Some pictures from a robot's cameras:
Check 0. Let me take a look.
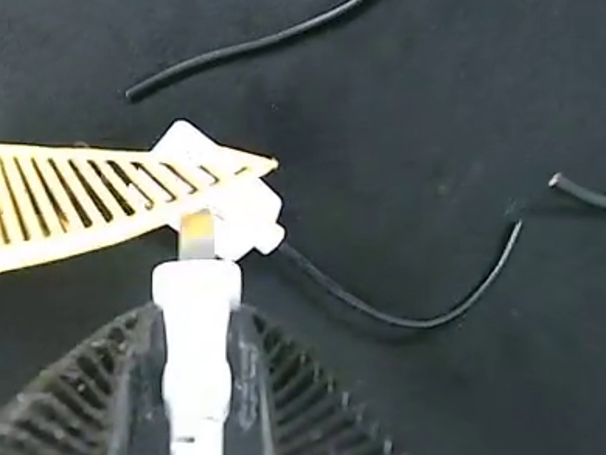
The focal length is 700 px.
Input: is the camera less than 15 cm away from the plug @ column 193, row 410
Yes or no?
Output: Yes
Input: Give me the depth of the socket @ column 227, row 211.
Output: 24.4 cm
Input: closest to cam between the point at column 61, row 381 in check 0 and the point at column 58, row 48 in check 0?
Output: The point at column 61, row 381 in check 0
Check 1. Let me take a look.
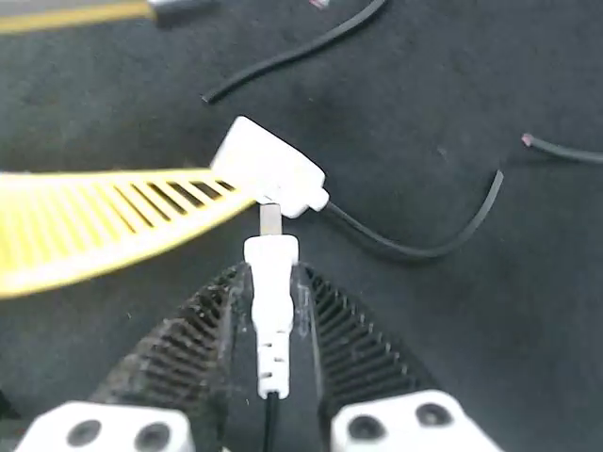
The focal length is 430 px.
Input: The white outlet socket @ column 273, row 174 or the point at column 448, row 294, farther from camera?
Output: The point at column 448, row 294
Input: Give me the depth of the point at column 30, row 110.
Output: 21.0 cm
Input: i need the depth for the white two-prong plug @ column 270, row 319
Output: 10.8 cm
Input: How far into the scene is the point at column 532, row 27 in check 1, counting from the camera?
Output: 22.5 cm
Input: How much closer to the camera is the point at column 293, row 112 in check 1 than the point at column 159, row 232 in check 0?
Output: 4.0 cm
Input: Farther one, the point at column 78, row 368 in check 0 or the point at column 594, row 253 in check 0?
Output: The point at column 594, row 253 in check 0
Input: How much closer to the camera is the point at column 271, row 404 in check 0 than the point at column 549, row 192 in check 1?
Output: 13.9 cm
